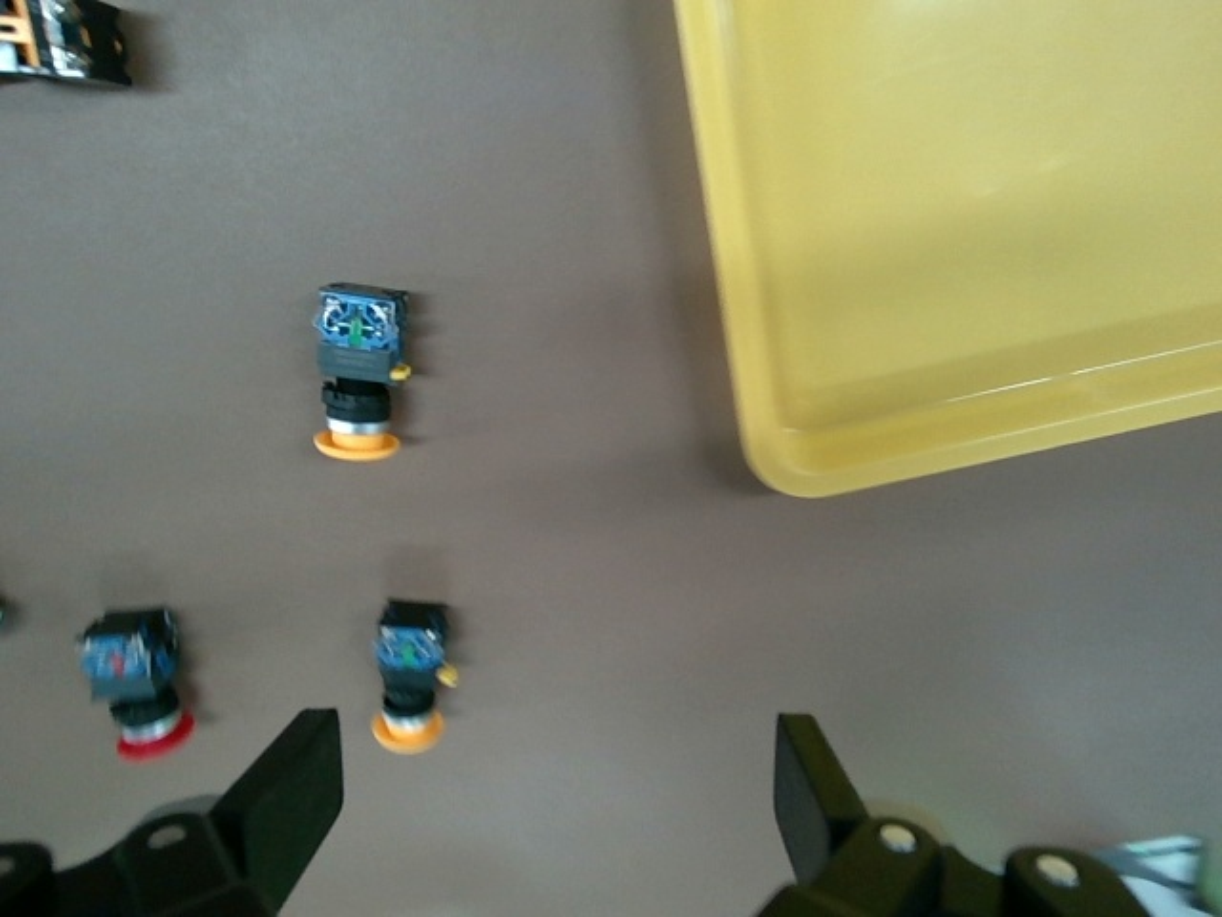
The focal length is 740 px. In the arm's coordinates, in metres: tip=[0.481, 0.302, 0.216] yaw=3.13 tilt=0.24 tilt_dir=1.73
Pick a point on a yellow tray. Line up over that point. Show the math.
Yellow tray: pixel (965, 195)
Where the gripper would land: (571, 424)
Error right in the picture ≈ 0.189 m
Error up in the picture ≈ 0.111 m
Picture right, in the arm's axes = (cos(yaw), sin(yaw)) = (cos(3.13), sin(3.13)) = (-1.000, 0.012)
Picture up, in the arm's axes = (-sin(yaw), cos(yaw)) = (-0.012, -1.000)
Move = error right · picture right + error up · picture up = 0.189 · (-1.000, 0.012) + 0.111 · (-0.012, -1.000) = (-0.190, -0.109) m
Goal = tip + move = (0.481, 0.302) + (-0.190, -0.109) = (0.291, 0.193) m
Distance to move = √((-0.190)² + (-0.109)²) = 0.219 m
Lined up to begin with (within 0.02 m)? 0.219 ≥ 0.02, so no
